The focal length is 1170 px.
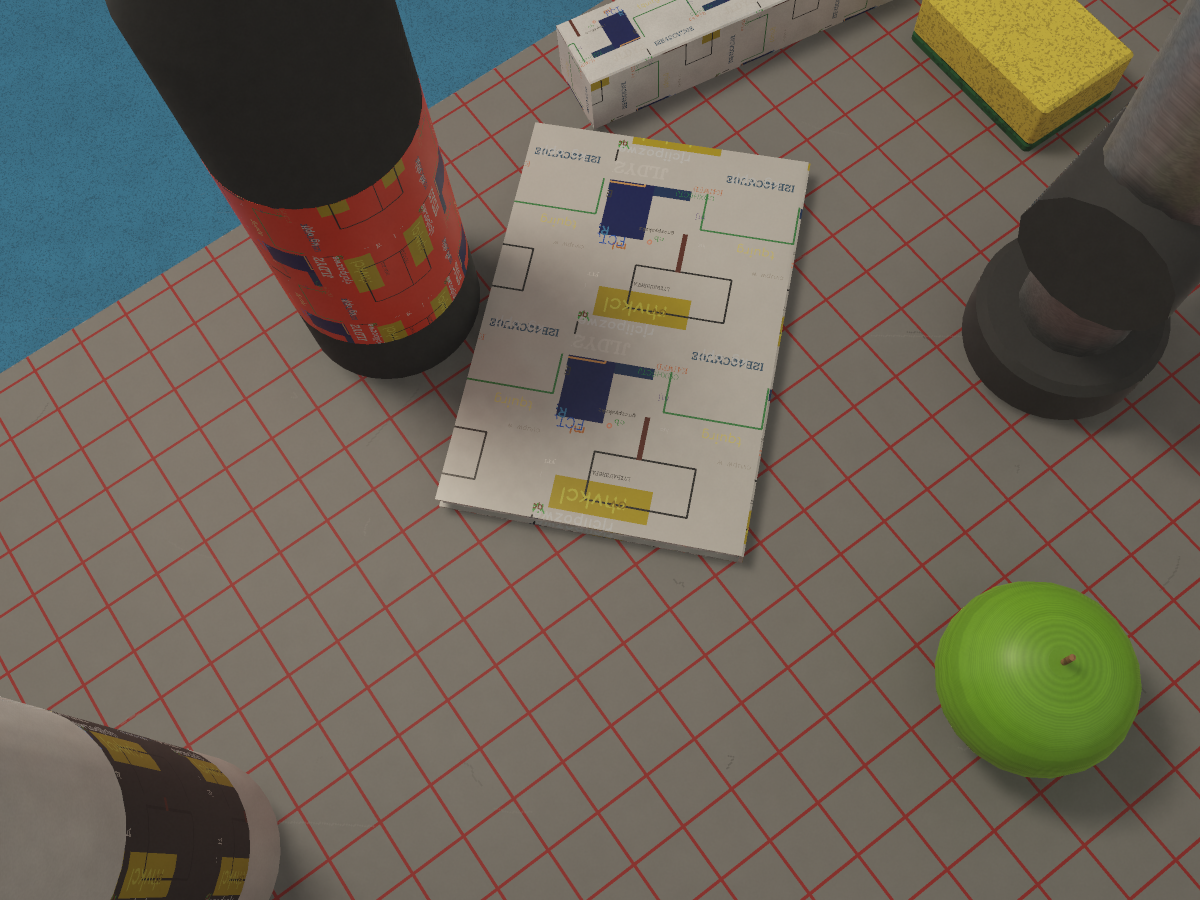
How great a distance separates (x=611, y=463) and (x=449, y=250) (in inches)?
4.78

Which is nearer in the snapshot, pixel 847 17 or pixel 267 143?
pixel 267 143

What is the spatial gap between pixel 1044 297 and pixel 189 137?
35.3 centimetres

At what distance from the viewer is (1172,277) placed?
0.420 meters

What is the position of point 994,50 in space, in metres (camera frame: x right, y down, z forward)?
(0.197, -0.200, 0.584)

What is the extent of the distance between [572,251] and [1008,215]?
221mm

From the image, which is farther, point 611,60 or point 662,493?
point 611,60

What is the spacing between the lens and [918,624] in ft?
1.711

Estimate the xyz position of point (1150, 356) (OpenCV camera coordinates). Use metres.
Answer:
(0.247, -0.042, 0.523)

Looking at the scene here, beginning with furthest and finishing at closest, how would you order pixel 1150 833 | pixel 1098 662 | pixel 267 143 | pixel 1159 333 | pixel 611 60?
1. pixel 611 60
2. pixel 1159 333
3. pixel 1150 833
4. pixel 1098 662
5. pixel 267 143

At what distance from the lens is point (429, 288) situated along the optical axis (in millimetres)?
517

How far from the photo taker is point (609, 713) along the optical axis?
51.4 cm

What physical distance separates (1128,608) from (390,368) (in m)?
0.357

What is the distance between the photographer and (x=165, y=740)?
51.9 cm

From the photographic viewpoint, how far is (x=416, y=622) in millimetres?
532

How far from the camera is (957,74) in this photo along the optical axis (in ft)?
2.016

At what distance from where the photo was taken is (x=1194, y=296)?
0.570 metres
